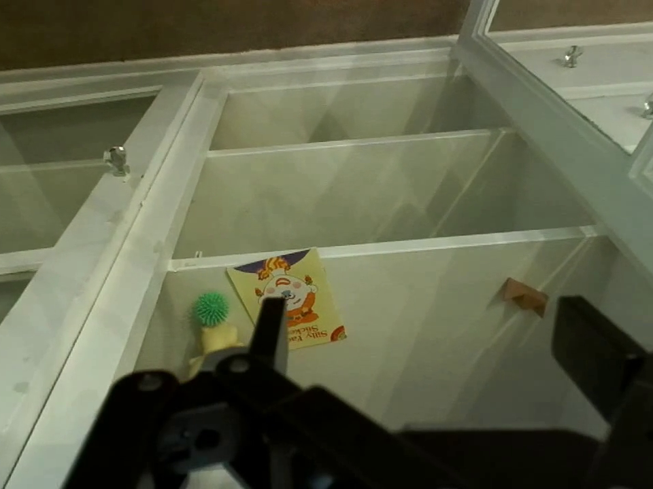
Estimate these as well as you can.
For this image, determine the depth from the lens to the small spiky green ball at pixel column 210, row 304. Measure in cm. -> 57.2 cm
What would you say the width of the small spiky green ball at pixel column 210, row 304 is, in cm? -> 4.2 cm
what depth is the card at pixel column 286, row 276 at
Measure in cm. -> 56.8 cm
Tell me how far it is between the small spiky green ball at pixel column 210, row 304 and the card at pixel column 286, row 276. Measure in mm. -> 94 mm
